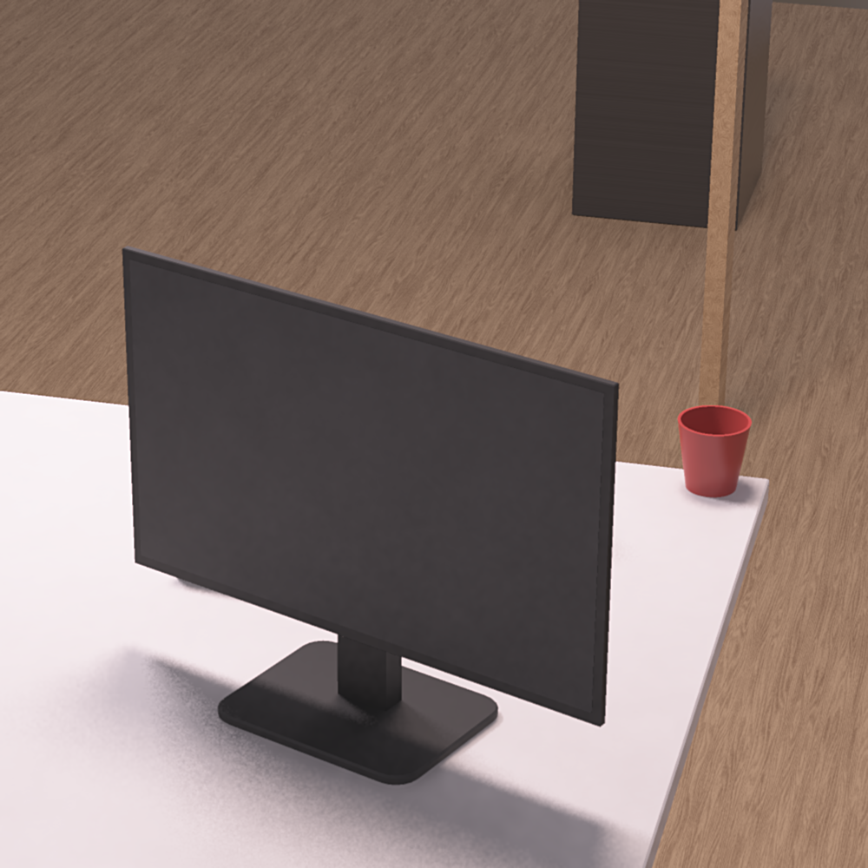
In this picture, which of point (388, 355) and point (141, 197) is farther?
point (141, 197)

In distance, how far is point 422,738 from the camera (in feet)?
8.334

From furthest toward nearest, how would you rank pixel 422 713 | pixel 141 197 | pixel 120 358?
pixel 141 197
pixel 120 358
pixel 422 713

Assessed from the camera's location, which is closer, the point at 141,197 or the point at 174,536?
the point at 174,536

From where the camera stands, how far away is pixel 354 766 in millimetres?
2500

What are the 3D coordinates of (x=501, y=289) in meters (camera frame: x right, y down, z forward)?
(0.131, -0.281, 5.498)

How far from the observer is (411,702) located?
259.7 centimetres

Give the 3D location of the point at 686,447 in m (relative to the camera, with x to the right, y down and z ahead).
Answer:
(0.267, 0.014, 2.994)

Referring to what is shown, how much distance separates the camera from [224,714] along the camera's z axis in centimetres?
257.6

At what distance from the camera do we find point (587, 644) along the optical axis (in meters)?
2.402

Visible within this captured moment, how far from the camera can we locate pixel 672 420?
4.955 metres

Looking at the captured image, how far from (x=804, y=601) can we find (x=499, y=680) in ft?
6.402

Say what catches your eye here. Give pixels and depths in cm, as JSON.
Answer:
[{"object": "monitor", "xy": [372, 510], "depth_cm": 249.1}]

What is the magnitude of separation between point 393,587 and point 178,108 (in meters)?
4.099

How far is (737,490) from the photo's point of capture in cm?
302.5

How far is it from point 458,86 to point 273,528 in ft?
13.688

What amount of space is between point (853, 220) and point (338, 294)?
113.9 centimetres

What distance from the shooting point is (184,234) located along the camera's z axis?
574.7 centimetres
